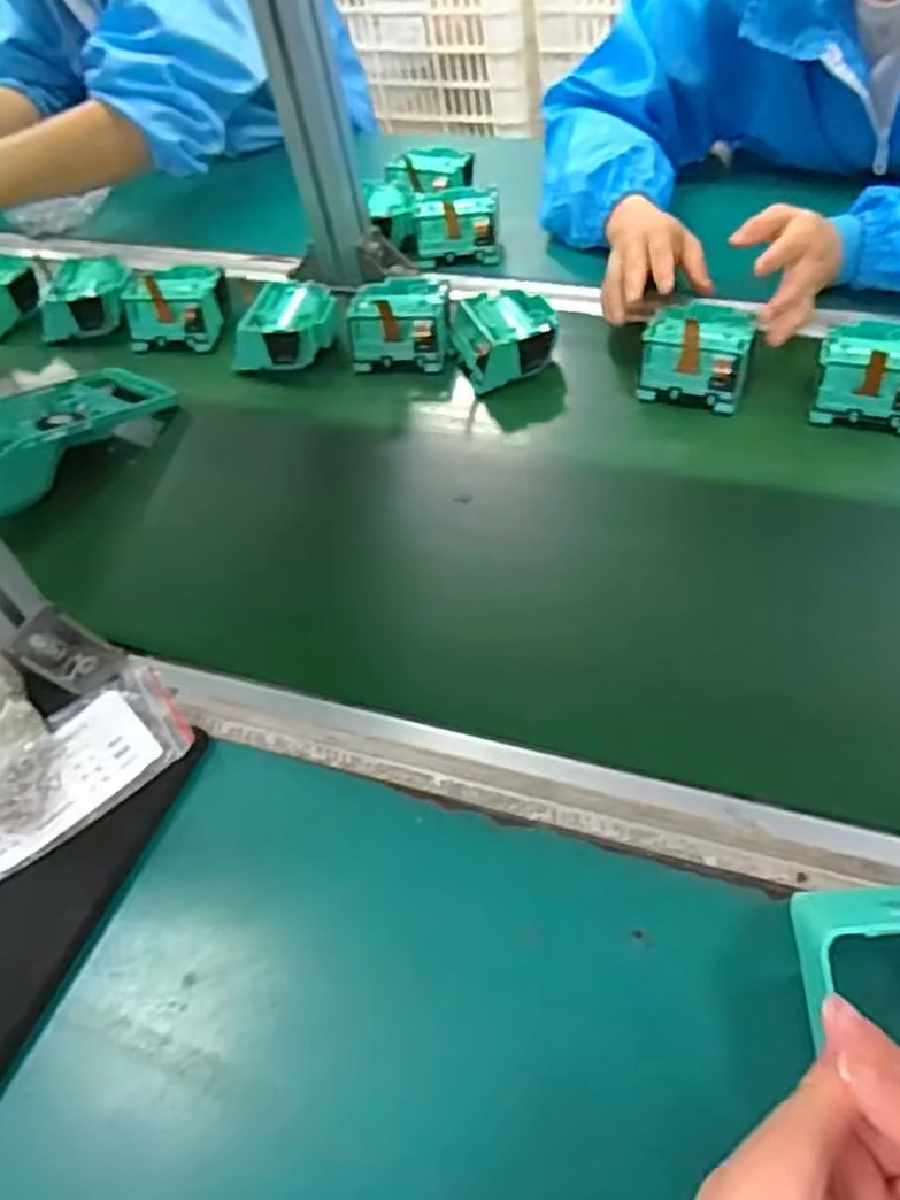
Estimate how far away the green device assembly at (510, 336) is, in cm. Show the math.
Opposite edges: (483, 291), (483, 397)
Actual size ≈ 8.3 cm
Size in pixels = 397 − 291 = 106 px
Focal length ≈ 860 px
Depth = focal length × actual size ÷ size in pixels = 860 × 8.3 ÷ 106 = 67.3 cm
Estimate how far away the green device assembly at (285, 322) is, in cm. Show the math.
Opposite edges: (235, 327), (337, 327)
Actual size ≈ 8.4 cm
Size in pixels = 337 − 235 = 102 px
Depth = focal length × actual size ÷ size in pixels = 860 × 8.4 ÷ 102 = 70.8 cm
